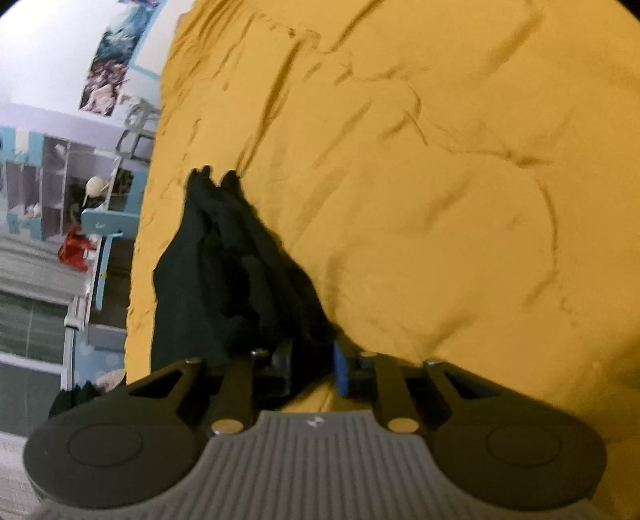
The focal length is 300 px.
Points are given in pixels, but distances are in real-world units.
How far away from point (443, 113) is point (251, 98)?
35.6 cm

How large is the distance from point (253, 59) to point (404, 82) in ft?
1.470

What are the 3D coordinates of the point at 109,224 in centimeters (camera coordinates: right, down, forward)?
(-104.5, -22.1, 121.7)

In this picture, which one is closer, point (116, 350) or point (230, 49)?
point (230, 49)

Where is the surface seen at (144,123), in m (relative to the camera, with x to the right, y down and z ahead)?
(-1.129, -0.940, 1.526)

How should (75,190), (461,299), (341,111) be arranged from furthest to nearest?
(75,190) → (341,111) → (461,299)

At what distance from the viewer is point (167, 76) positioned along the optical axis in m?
1.213

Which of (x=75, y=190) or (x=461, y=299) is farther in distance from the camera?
(x=75, y=190)

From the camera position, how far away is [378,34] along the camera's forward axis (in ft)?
0.681

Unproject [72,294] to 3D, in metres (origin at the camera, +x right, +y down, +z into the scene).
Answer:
(-2.390, 0.242, 2.163)

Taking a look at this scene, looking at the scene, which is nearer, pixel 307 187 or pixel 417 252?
pixel 417 252

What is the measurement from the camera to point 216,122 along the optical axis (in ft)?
1.746

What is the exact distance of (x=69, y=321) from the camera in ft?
6.171

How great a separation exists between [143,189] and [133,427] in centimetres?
228.5

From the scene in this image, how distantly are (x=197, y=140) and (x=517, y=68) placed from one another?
66.1 centimetres

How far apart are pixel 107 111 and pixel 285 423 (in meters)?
2.501

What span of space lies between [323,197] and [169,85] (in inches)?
61.31

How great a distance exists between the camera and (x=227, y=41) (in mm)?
822

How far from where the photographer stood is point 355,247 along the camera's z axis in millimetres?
183

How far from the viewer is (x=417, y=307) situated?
0.484 ft

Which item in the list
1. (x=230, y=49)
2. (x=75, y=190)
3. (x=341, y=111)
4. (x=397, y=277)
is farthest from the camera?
(x=75, y=190)

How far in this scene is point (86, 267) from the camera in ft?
7.288

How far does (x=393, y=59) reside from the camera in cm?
18.8
